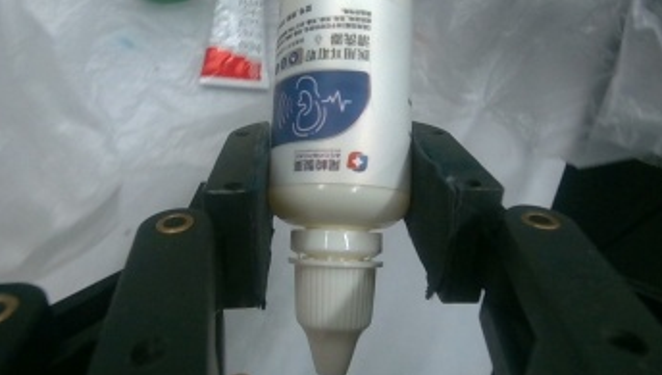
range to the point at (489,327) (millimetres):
78
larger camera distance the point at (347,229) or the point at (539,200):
point at (539,200)
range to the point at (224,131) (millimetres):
196
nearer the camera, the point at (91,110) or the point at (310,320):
point at (310,320)
